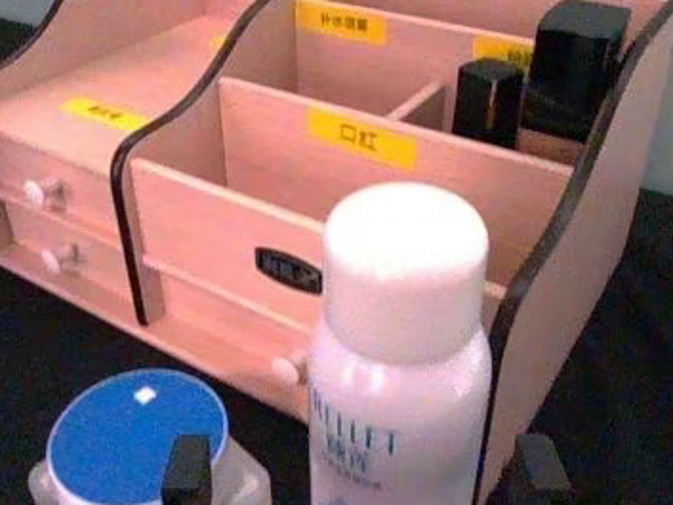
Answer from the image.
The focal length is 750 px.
how far apart the point at x=138, y=450 and the bottle at x=393, y=412
=> 9.6 cm
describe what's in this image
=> A light wooden desktop organizer with yellow labels and small drawers sits on a black surface, with a white spray-style bottle and a blue-topped container in front of it and black-capped items inside.
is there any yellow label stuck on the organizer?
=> Yes, there is.
Let me know the depth of the bottle at x=393, y=412.
=> 16.4 cm
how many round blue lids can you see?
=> There is one round blue lid.
How far is the point at x=138, y=450 from me, looking through this camera?
=> 22.4 cm
What's the depth of point x=471, y=395 in this frame?
=> 17.0 cm
